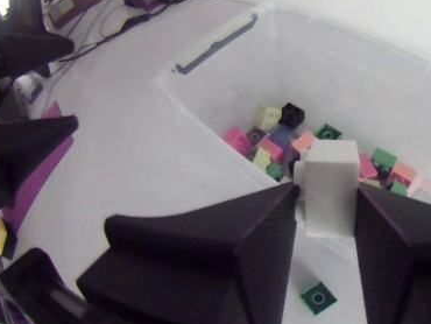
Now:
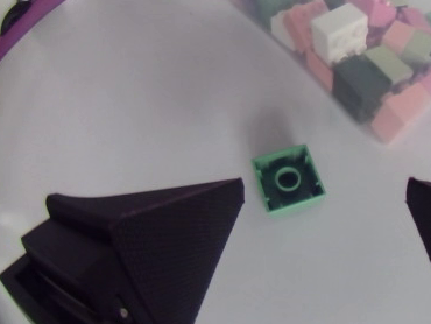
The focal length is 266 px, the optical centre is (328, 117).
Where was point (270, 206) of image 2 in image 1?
[314, 313]
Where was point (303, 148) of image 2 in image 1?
[320, 282]
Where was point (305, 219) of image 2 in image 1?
[331, 309]
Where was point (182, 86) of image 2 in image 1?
hidden
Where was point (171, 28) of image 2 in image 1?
[194, 203]
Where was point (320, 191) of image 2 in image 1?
[335, 300]
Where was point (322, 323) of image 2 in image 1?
out of view
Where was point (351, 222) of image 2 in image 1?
[353, 304]
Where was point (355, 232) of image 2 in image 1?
[357, 308]
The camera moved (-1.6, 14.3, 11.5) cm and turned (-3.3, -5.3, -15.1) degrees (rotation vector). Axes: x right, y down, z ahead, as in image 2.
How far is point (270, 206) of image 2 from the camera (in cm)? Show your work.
In image 1: (314, 313)
Lens distortion: too large to triangulate
Estimated depth ≈ 12.7 cm
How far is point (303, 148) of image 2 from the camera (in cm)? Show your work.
In image 1: (320, 282)
Lens distortion: too large to triangulate
Estimated depth ≈ 14.5 cm
